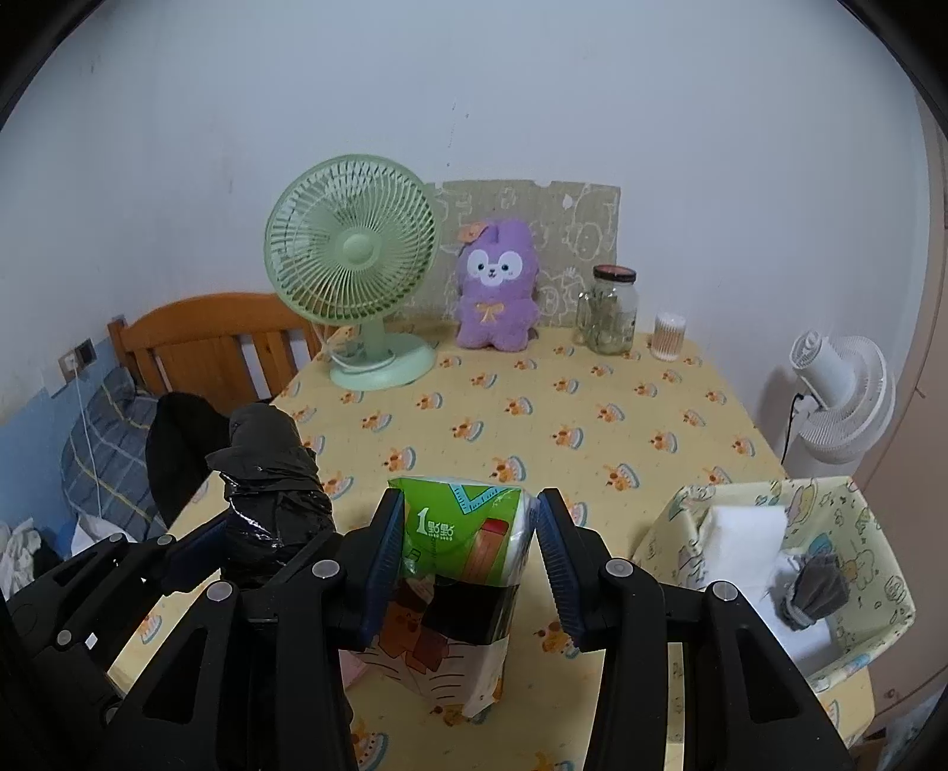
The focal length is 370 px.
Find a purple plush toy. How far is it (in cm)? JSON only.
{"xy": [498, 263], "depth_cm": 55.0}
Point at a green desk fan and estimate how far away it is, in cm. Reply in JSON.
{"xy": [354, 233], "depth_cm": 35.4}
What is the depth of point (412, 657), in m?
0.100
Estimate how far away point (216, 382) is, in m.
0.821
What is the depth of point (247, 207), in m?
0.585
